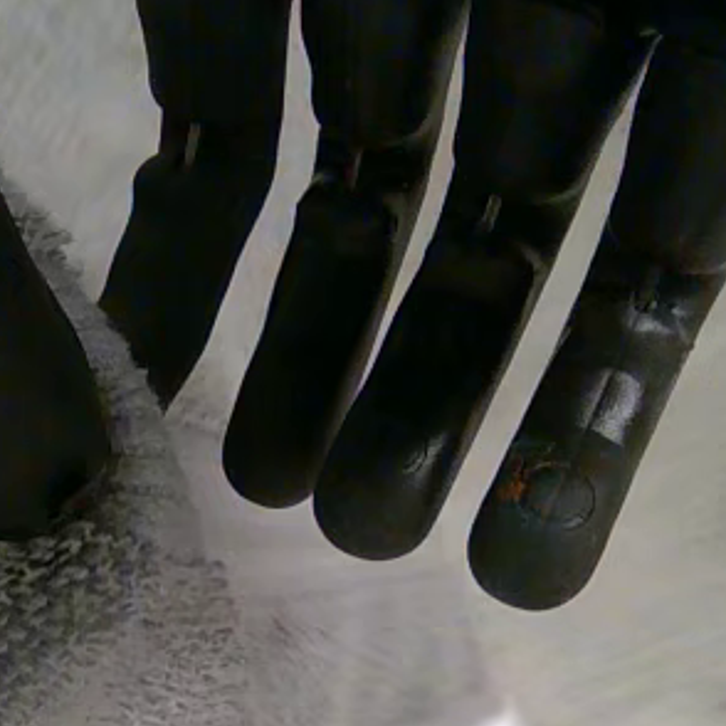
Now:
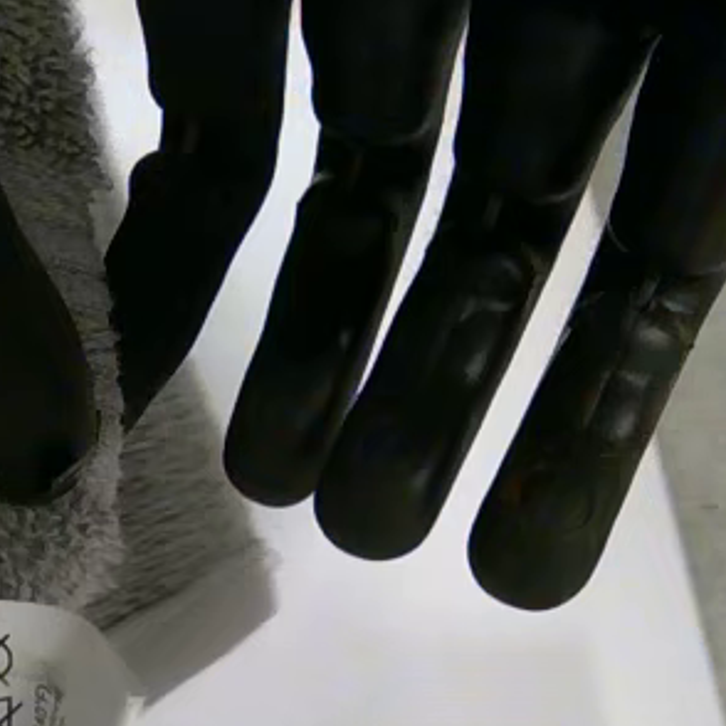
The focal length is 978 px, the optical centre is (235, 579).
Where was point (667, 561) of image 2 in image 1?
out of view
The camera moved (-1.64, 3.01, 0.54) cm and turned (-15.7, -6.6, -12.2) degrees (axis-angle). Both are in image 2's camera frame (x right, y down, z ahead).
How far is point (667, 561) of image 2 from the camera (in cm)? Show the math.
In image 1: out of view, so can't triangulate
Depth ≈ 49.6 cm
